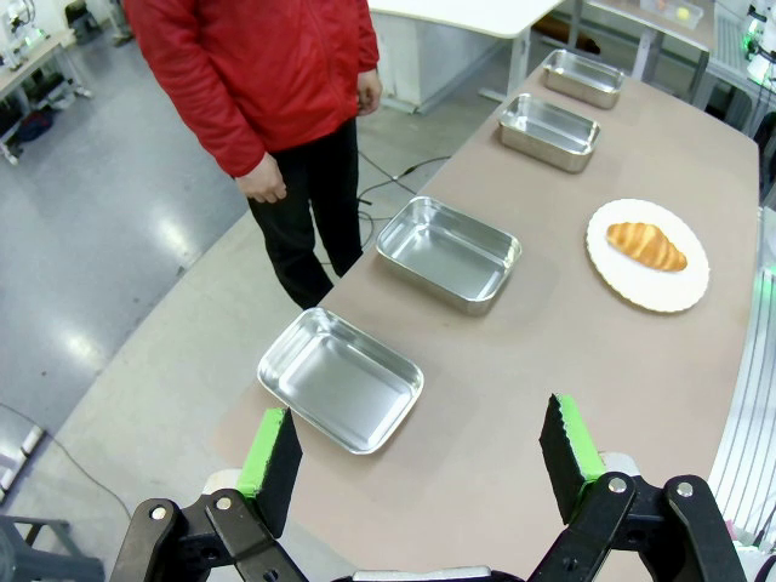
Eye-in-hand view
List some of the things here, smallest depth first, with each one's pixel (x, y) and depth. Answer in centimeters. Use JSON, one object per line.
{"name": "white table", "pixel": [463, 480], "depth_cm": 48.5}
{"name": "rectangular metal tray", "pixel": [353, 388], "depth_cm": 55.0}
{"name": "white plate", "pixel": [651, 290], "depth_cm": 58.3}
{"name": "croissant", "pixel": [643, 243], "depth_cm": 59.6}
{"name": "rectangular metal tray", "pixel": [463, 261], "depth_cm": 63.4}
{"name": "rectangular metal tray", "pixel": [561, 138], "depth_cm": 77.8}
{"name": "rectangular metal tray", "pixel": [591, 81], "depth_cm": 88.8}
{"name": "white table", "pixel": [657, 26], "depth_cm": 128.2}

